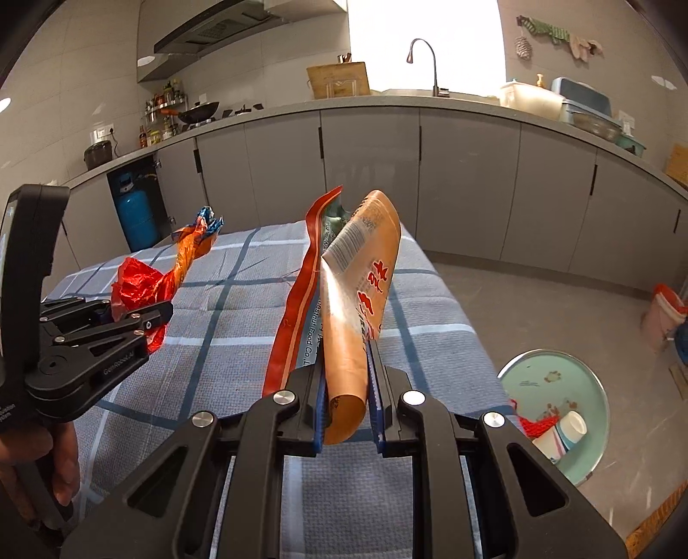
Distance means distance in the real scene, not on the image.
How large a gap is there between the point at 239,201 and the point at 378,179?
2.622 feet

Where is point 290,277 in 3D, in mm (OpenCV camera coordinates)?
(-72, -7, 346)

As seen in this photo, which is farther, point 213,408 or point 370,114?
point 370,114

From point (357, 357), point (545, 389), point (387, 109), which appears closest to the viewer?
point (357, 357)

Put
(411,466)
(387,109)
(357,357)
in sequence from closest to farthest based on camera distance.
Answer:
(357,357) → (411,466) → (387,109)

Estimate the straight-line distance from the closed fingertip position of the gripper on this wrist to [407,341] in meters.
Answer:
0.133

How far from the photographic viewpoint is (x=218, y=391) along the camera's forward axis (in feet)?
0.678

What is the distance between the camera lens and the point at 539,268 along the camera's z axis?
104.1 centimetres

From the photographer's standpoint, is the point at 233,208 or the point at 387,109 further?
the point at 233,208

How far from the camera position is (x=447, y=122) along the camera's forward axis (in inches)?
33.34

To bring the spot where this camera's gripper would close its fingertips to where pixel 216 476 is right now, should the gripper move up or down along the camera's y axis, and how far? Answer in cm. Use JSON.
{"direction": "down", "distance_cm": 1.7}

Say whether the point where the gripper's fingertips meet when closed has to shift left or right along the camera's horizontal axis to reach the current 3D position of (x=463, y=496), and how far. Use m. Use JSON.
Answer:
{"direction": "right", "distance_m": 0.025}

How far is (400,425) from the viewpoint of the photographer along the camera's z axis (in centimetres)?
6.7

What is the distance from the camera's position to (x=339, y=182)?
1.150 metres

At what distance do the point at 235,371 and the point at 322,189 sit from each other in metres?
1.101

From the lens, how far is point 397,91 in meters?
1.244

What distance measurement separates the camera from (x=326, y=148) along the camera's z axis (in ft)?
3.510

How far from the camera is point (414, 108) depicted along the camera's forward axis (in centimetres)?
85.9

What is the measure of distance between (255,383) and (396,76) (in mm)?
1668

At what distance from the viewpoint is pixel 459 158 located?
3.009 feet

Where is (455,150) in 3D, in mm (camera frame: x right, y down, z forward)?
(443, -529, 904)

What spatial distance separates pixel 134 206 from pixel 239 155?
2.992ft

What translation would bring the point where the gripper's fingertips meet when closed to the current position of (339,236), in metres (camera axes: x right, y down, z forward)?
(-0.004, -0.062, 0.017)

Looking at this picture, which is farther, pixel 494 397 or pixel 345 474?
pixel 494 397

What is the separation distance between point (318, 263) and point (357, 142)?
3.445 feet

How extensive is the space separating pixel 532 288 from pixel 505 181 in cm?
51.8

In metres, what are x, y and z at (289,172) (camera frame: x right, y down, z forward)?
(-0.267, -0.531, 1.192)
